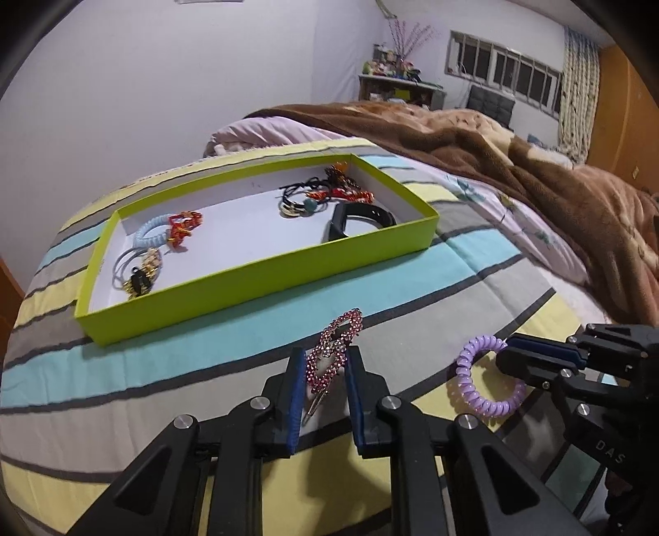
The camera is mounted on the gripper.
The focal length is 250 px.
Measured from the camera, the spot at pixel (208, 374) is 0.125 metres away.
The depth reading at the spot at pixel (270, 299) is 0.163 metres.
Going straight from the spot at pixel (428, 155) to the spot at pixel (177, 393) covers 0.660 metres.
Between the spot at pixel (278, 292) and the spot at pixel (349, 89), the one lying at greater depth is the spot at pixel (349, 89).
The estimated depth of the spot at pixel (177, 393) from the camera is 0.115 metres.
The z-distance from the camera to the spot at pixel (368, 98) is 1.902 metres.
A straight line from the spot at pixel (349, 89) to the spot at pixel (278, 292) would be 2.363 metres long.
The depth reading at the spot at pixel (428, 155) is 0.531 metres.
